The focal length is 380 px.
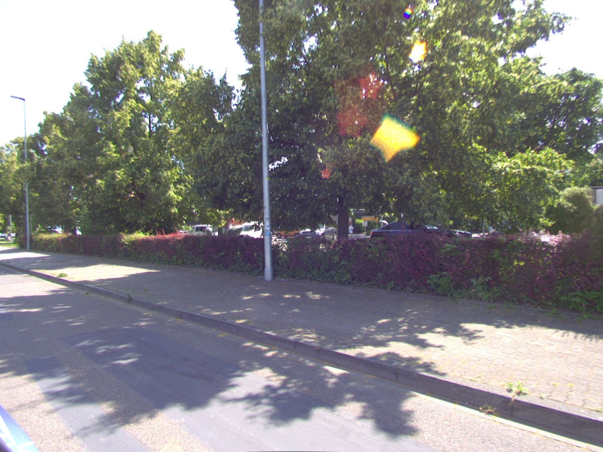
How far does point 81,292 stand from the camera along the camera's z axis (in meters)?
9.27

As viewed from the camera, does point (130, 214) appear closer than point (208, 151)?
No

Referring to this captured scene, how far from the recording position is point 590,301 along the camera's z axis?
17.4 ft

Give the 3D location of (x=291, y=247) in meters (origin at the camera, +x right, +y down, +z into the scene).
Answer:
(-0.22, 0.48, 8.75)

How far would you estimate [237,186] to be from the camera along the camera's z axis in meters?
10.3

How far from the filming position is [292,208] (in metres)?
9.75

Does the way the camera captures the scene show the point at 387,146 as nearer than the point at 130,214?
Yes

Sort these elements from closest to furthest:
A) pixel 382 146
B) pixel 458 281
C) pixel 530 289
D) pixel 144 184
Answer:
1. pixel 530 289
2. pixel 458 281
3. pixel 382 146
4. pixel 144 184

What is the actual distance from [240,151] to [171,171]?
9.57 m

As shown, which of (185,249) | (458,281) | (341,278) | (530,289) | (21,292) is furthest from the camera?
(185,249)

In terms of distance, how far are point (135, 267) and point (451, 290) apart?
10.8m

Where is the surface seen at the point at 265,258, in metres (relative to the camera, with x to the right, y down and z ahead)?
(-0.87, 0.76, 9.01)

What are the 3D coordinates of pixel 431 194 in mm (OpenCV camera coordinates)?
(2551, -602, 7439)

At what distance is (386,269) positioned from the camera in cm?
735

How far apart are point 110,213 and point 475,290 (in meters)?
17.0

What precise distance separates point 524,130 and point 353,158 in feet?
10.9

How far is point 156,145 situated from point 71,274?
26.8 feet

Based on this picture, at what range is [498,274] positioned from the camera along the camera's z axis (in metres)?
6.09

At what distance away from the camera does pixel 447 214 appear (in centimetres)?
766

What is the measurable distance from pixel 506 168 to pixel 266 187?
584cm

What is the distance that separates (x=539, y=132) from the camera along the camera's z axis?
23.4ft

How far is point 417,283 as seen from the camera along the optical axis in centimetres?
685

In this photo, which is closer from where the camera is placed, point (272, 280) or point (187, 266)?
point (272, 280)
